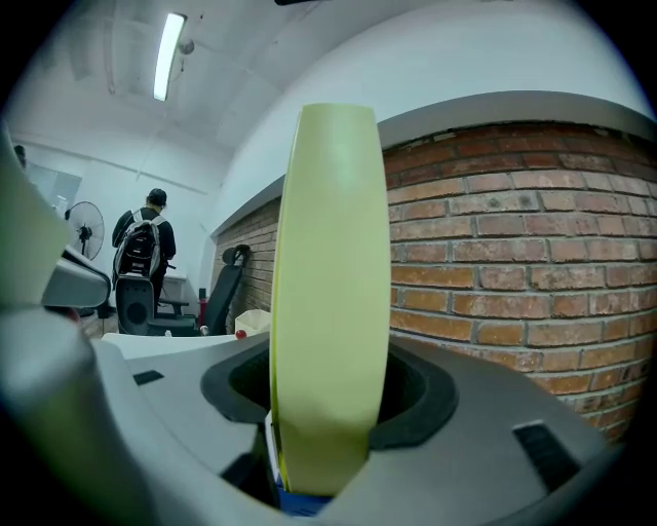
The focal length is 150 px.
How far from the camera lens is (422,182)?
1.228 ft

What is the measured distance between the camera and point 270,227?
3.010 ft

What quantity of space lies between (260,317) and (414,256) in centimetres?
47.9

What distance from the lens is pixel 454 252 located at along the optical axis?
30.6cm

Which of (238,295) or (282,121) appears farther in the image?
(238,295)

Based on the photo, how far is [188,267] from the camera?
192.7cm

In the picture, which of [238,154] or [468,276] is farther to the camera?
[238,154]

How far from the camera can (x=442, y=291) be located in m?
0.31

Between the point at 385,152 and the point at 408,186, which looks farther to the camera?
the point at 385,152

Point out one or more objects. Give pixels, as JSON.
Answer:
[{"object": "folder", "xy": [330, 288]}]

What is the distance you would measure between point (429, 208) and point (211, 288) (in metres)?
2.70

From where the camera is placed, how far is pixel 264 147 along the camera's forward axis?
3.252 feet

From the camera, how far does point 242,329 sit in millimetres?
400

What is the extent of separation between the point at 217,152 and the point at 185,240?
1.72 meters

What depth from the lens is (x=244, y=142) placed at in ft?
6.00

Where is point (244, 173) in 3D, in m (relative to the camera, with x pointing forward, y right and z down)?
(1.200, -0.759, -0.785)

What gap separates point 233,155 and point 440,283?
3.47 metres

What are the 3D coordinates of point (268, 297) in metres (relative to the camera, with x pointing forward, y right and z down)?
(0.805, -0.330, 0.205)
